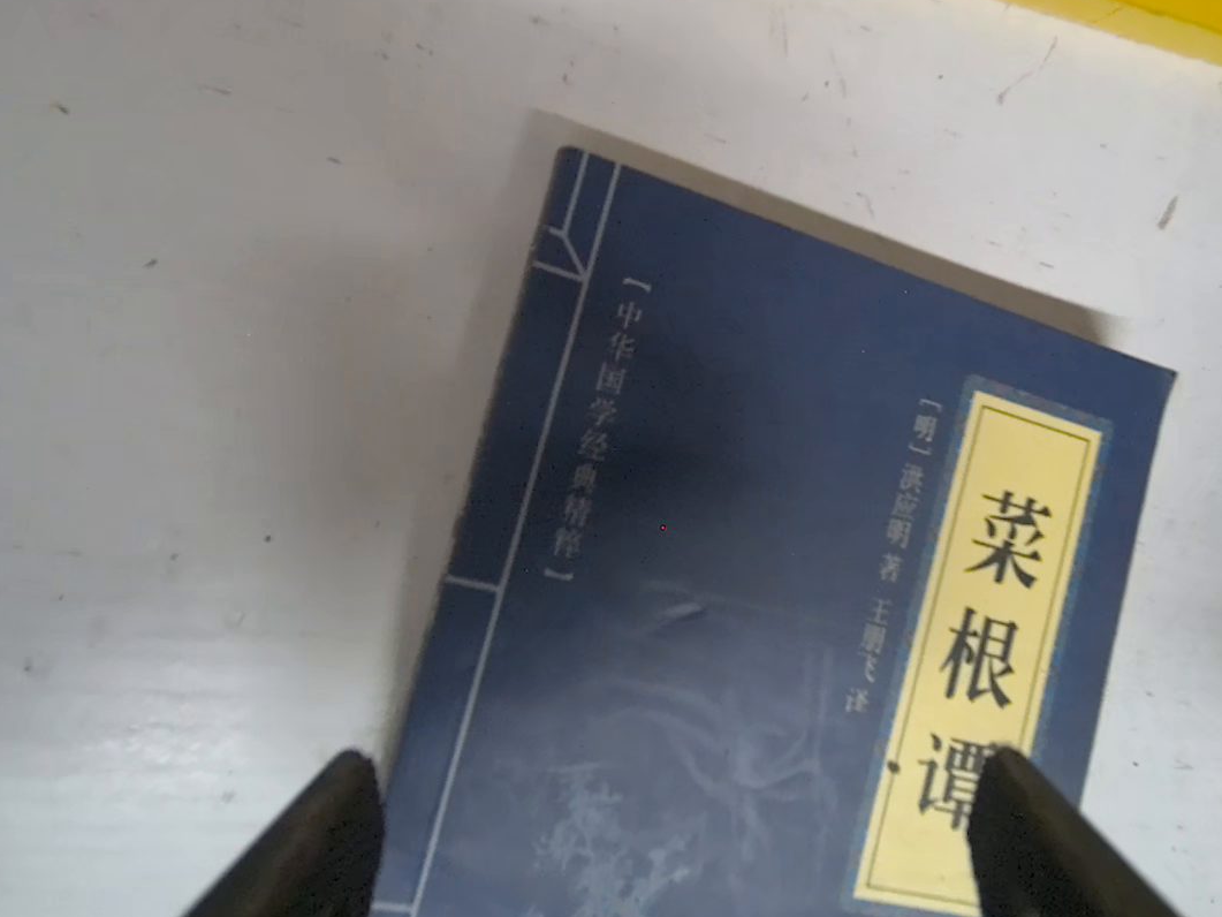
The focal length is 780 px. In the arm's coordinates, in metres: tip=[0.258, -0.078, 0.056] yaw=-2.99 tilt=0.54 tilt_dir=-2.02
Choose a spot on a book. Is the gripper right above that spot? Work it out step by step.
Book: at (795, 531)
Where the gripper would land: (586, 657)
Error right in the picture ~ 0.038 m
Error up in the picture ~ 0.017 m
Picture right, in the arm's axes = (cos(yaw), sin(yaw)) = (cos(-2.99), sin(-2.99)) = (-0.989, -0.151)
Picture up, in the arm's axes = (-sin(yaw), cos(yaw)) = (0.151, -0.989)
Move = error right * picture right + error up * picture up = 0.038 * (-0.989, -0.151) + 0.017 * (0.151, -0.989) = (-0.035, -0.023) m
Goal = tip + move = (0.258, -0.078) + (-0.035, -0.023) = (0.223, -0.101) m
Distance to move = sqrt((-0.035)**2 + (-0.023)**2) = 0.042 m
Lined up (within 0.02 m)? 0.042 >= 0.02, so no
